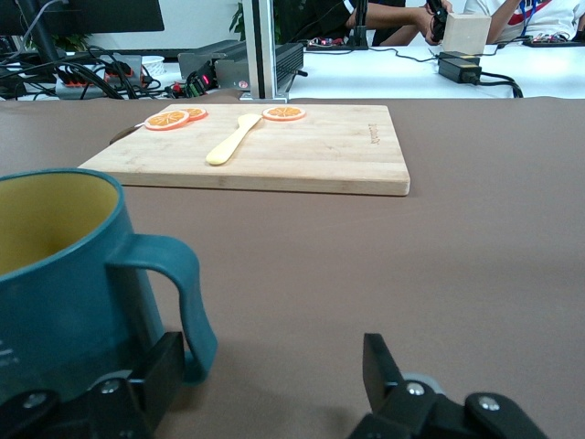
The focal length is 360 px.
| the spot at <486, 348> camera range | 187 mm |
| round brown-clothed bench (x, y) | no round brown-clothed bench visible |
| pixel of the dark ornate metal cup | no dark ornate metal cup visible |
